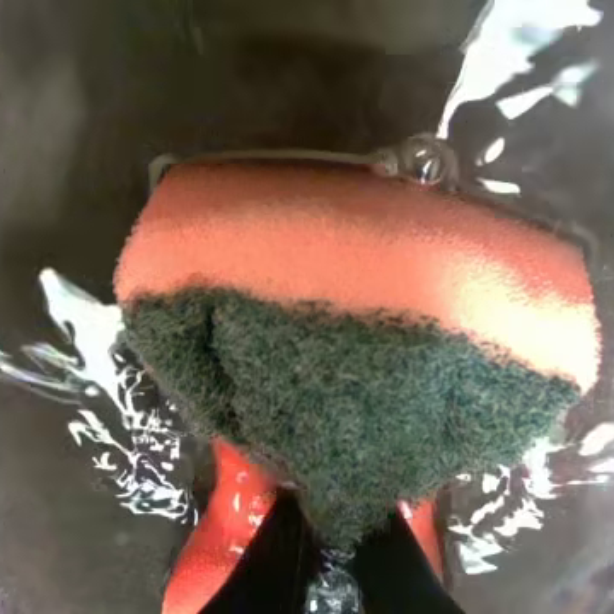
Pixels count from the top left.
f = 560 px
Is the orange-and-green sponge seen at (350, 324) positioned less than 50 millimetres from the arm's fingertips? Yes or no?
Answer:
yes
